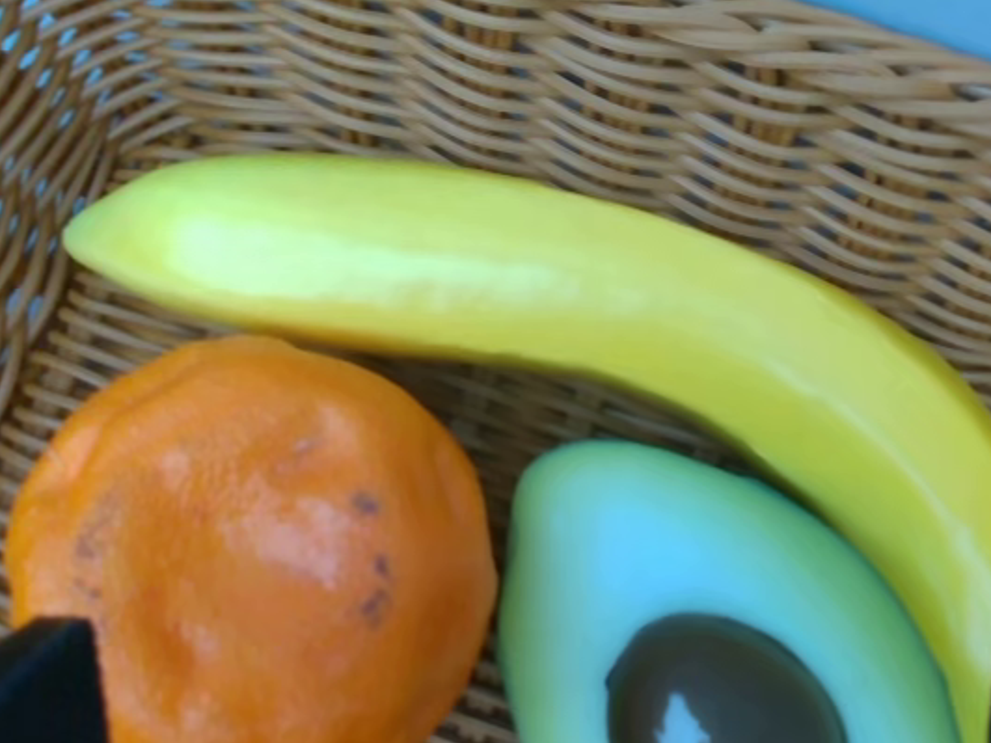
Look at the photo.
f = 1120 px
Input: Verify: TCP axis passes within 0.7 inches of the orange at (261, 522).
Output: nope
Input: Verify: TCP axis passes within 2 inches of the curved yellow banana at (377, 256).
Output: yep
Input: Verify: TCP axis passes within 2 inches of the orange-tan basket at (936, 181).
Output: nope
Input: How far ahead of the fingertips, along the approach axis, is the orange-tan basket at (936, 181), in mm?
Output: 89 millimeters
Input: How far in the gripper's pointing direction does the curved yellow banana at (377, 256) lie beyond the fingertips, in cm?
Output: 7.7 centimeters
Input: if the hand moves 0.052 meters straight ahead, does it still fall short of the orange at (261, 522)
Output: nope
